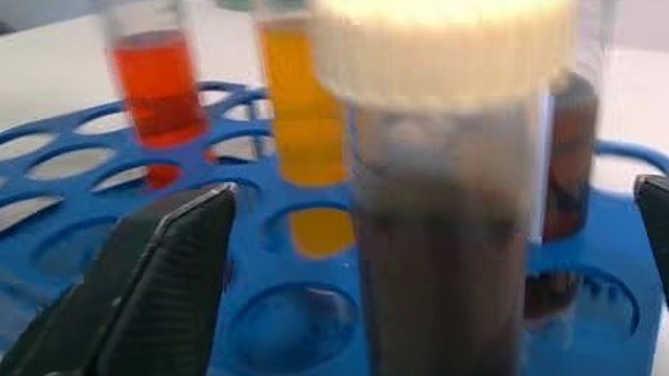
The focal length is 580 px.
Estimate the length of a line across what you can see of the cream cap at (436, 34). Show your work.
Real size: about 3.3 cm
Endpoints: (313, 34), (569, 34)
Apparent size = 569 - 313 = 256 px
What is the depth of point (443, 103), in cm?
7.0
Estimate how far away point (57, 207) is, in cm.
18.5
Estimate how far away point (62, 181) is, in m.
0.195
